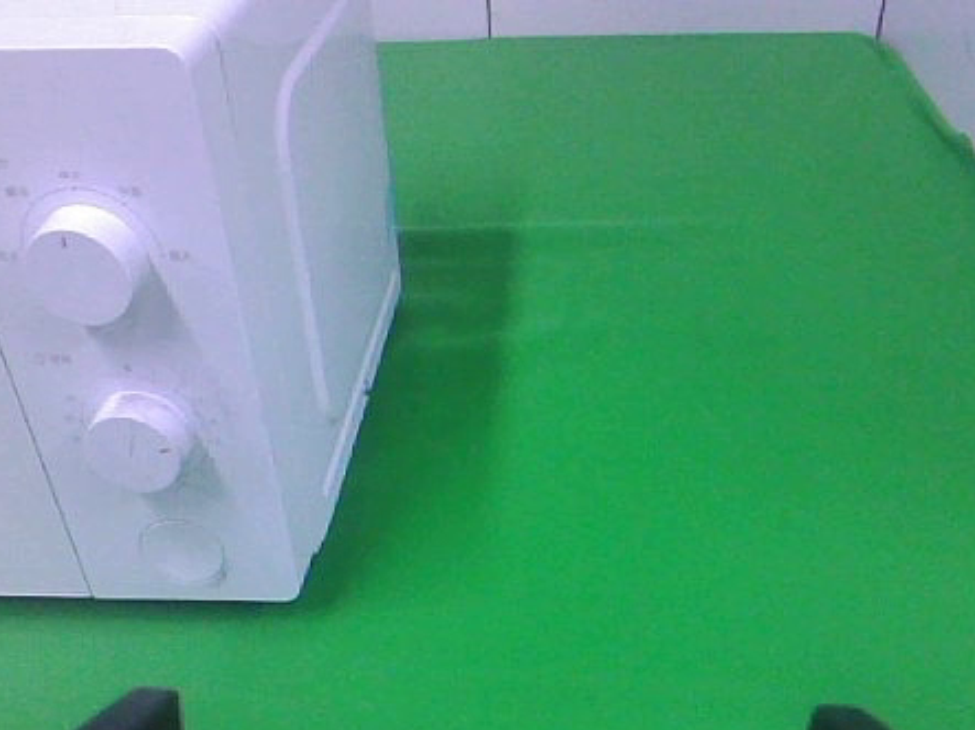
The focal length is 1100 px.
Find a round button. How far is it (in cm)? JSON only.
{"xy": [84, 262], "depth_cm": 36.3}
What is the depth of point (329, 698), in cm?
45.4
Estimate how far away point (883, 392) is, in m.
0.61
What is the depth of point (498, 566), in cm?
51.2
